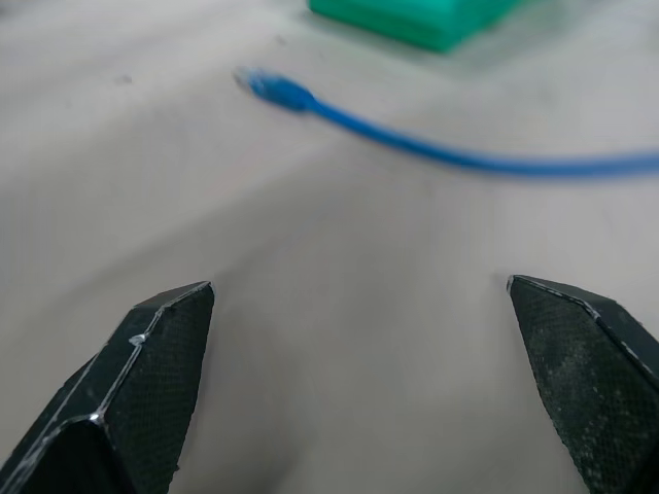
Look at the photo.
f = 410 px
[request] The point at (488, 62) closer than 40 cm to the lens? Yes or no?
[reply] yes
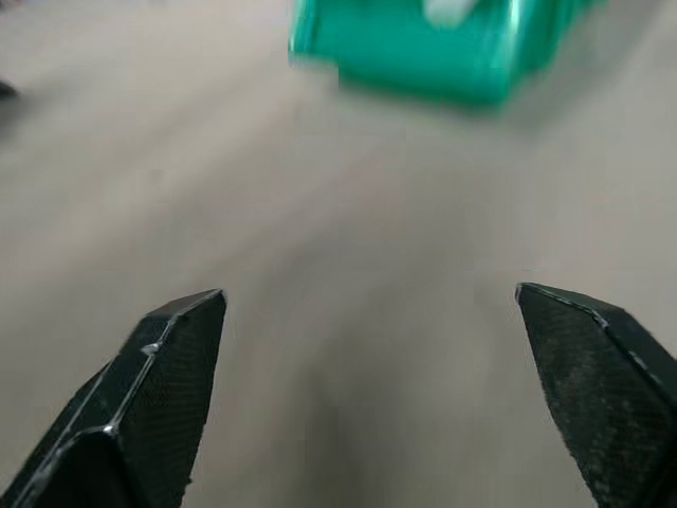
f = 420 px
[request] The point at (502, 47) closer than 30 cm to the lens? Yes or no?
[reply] yes
